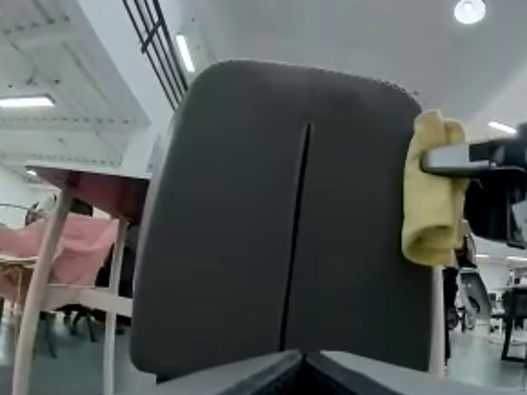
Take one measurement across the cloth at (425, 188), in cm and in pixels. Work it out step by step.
Actual span ≈ 6.6 cm
Edges: (403, 188), (465, 190)
Apparent span = √((465 − 403)² + (190 − 188)²) = 62 px
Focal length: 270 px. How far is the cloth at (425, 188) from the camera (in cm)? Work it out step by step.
Distance from the camera = focal length × actual span / apparent span = 270 × 6.6 / 62 = 28.7 cm
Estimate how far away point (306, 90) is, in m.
0.32
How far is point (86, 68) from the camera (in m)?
2.42
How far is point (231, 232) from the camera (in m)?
0.30
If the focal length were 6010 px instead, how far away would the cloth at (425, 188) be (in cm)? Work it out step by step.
Distance from the camera = focal length × actual span / apparent span = 6010 × 6.6 / 62 = 639.8 cm
